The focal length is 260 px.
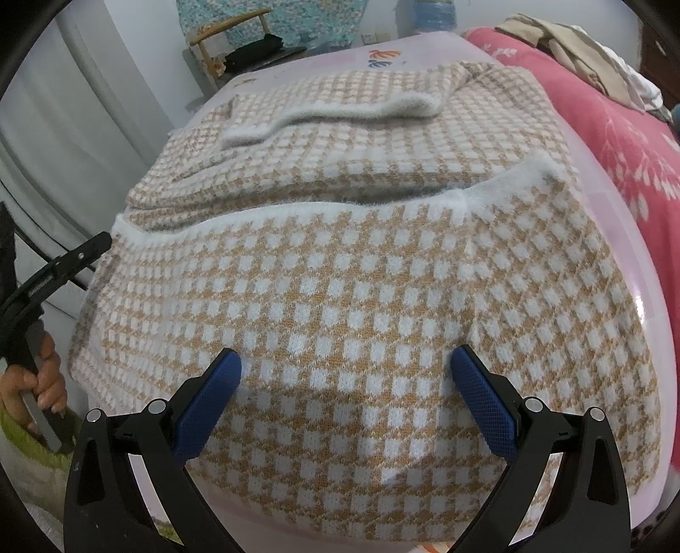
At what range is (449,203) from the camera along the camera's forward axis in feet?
0.387

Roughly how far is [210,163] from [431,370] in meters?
0.226

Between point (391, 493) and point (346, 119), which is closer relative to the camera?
point (391, 493)

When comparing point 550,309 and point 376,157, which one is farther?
point 376,157

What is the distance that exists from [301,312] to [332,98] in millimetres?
173

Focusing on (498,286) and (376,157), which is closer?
(498,286)

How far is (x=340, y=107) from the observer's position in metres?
0.164

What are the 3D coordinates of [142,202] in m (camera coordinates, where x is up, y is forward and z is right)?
(0.080, 0.197, -0.213)

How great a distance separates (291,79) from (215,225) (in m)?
0.385

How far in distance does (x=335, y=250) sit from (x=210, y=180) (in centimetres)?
11.9

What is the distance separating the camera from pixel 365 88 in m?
0.179

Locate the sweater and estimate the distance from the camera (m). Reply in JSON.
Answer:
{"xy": [361, 277], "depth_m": 0.114}

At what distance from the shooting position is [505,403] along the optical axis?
0.205 feet

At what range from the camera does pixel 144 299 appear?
0.468 ft

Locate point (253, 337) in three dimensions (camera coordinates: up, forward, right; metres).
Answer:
(-0.026, 0.107, -0.042)

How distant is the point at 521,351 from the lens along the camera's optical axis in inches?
3.64

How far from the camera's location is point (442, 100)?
0.498ft

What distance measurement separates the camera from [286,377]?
0.099m
